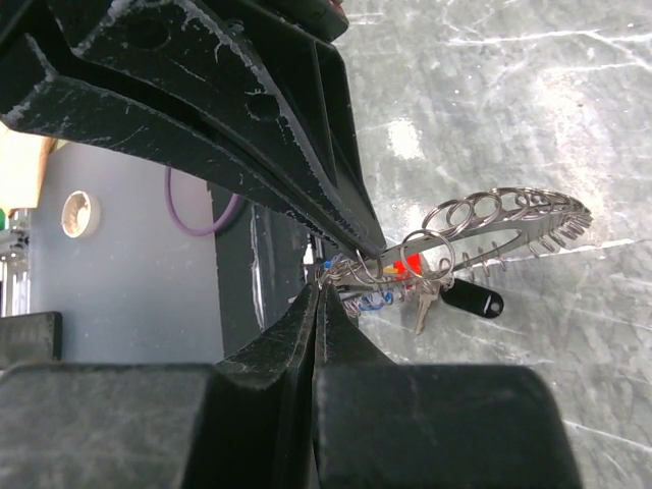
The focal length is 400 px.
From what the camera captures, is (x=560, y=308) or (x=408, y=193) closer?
(x=560, y=308)

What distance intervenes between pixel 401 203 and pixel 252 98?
0.875ft

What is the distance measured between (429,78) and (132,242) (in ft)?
1.310

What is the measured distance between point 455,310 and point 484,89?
0.605 feet

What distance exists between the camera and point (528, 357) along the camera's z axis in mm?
294

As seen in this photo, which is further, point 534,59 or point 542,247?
point 534,59

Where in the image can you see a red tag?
(408,267)

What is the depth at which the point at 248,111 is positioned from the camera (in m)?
0.102

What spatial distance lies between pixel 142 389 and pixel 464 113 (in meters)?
0.351

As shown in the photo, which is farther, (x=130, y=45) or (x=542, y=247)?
(x=542, y=247)

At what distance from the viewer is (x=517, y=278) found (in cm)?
30.4

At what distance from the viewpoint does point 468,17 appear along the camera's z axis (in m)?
0.345

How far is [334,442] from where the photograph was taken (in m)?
0.030

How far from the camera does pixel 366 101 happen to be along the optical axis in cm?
38.1

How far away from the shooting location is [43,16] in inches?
2.96

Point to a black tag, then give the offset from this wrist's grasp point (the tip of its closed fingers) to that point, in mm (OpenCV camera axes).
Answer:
[471, 301], offset (112, 27, 160)

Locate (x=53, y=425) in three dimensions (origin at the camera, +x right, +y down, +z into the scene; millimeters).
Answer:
(-22, 14, 31)

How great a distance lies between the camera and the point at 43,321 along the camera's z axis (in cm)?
55.2

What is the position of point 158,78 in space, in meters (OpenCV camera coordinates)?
(-0.037, -0.035, 0.084)
